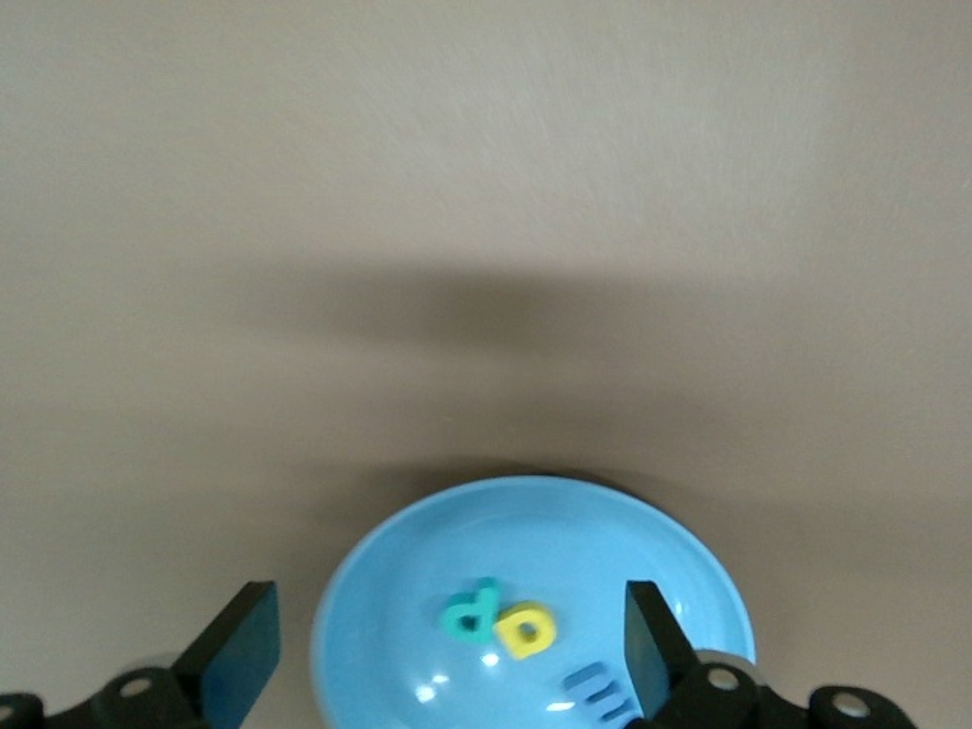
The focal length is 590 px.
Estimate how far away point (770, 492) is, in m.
0.262
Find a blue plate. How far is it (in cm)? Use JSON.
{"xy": [518, 545], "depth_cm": 27.0}
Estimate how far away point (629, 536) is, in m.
0.263
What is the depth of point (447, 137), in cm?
22.9
